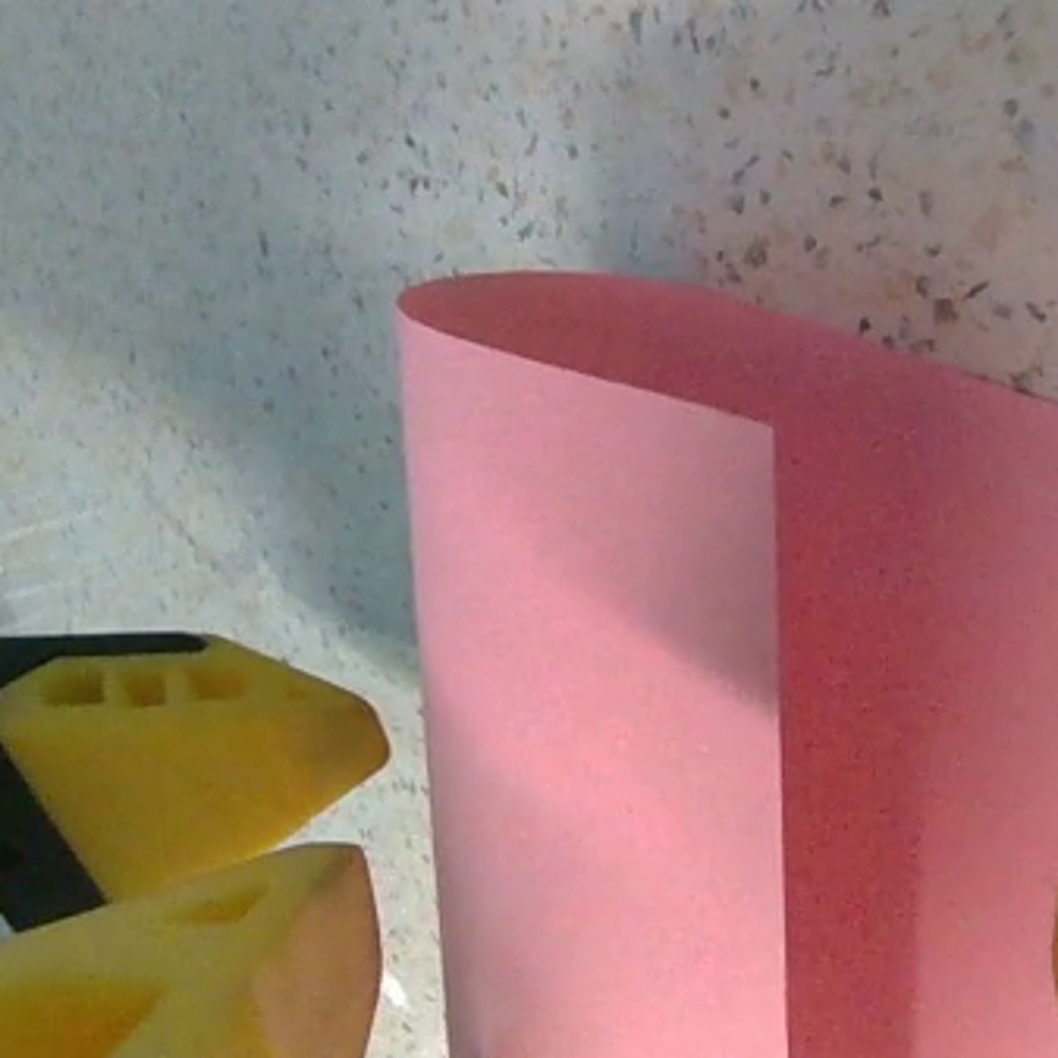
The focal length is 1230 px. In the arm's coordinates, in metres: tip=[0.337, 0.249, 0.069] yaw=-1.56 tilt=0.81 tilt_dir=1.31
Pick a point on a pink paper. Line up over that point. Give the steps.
Pink paper: pixel (707, 692)
Spot straight below the gripper: (982, 741)
Gap right in the picture ≈ -0.014 m
Gap up in the picture ≈ 0.008 m
Picture right, in the arm's axes = (cos(yaw), sin(yaw)) = (cos(-1.56), sin(-1.56)) = (0.011, -1.000)
Picture up, in the arm's axes = (-sin(yaw), cos(yaw)) = (1.000, 0.011)
Move = gap right * picture right + gap up * picture up = -0.014 * (0.011, -1.000) + 0.008 * (1.000, 0.011) = (0.008, 0.014) m
New position = tip + move = (0.337, 0.249) + (0.008, 0.014) = (0.345, 0.263) m
Distance to move = sqrt(0.008^2 + 0.014^2) = 0.016 m
Lined up to begin with (within 0.02 m)? 0.016 < 0.02, so yes
